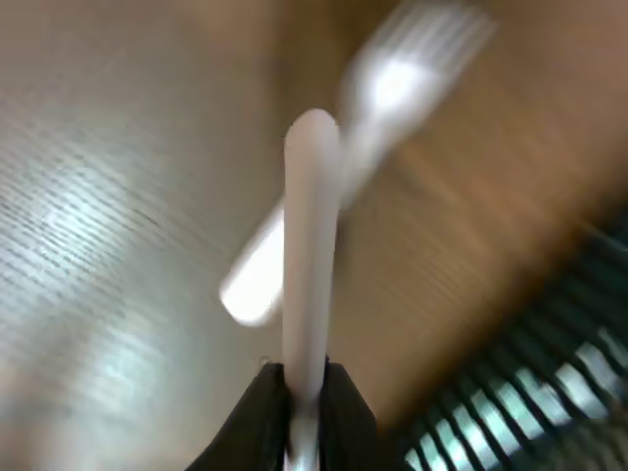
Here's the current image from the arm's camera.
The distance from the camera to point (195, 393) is 22.6 cm.
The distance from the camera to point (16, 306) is 18.8 cm.
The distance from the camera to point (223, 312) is 21.3 cm.
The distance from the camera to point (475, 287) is 24.5 cm.
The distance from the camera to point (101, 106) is 16.9 cm.
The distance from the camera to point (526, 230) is 24.0 cm.
